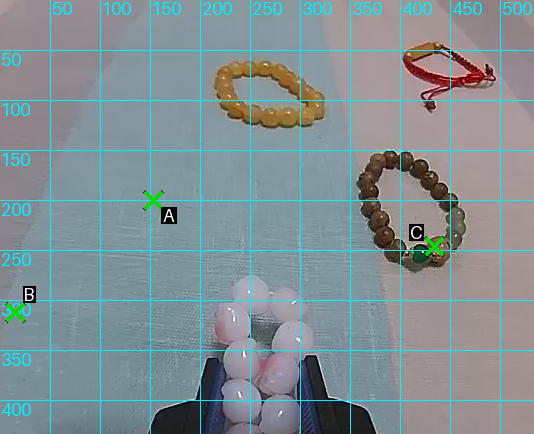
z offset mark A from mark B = 0.040 metres
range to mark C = 0.181 metres
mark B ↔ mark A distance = 0.077 metres
